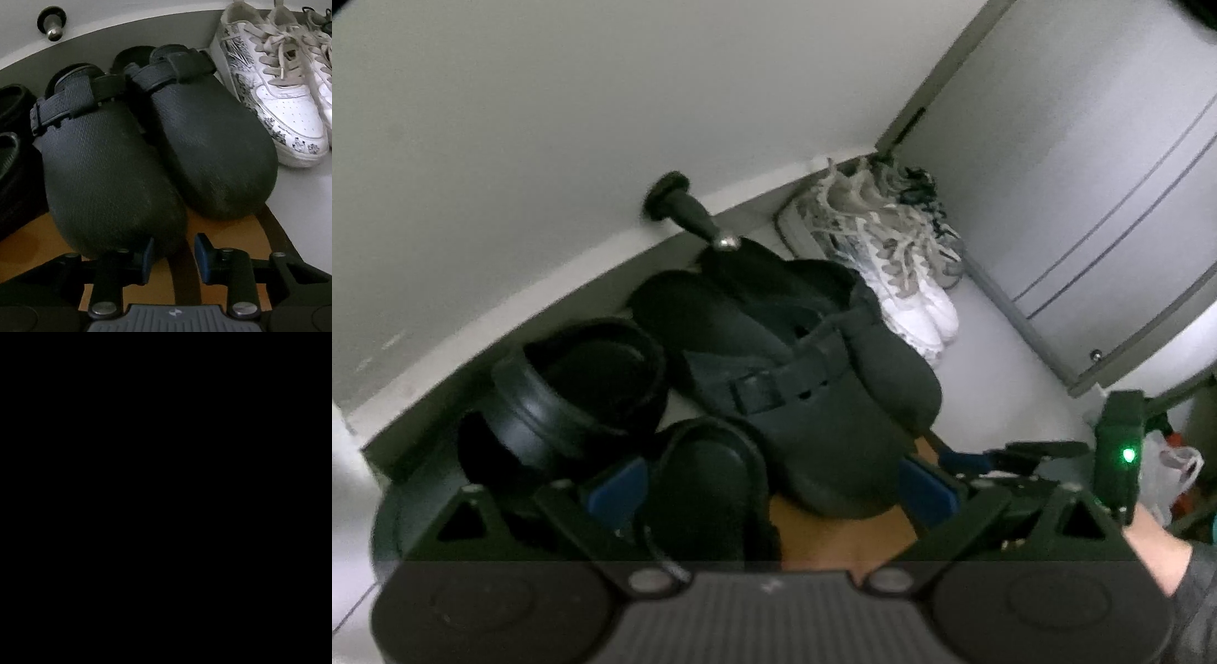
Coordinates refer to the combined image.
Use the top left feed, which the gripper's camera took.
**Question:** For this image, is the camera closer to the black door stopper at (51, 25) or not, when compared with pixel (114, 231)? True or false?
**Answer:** false

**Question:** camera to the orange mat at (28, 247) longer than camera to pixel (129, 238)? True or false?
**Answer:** true

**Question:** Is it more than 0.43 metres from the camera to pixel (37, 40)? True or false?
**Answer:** false

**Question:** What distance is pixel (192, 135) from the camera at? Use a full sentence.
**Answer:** The depth of pixel (192, 135) is 0.20 metres.

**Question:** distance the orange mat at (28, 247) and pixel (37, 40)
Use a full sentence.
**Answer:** The direct distance between the orange mat at (28, 247) and pixel (37, 40) works out to 0.28 metres.

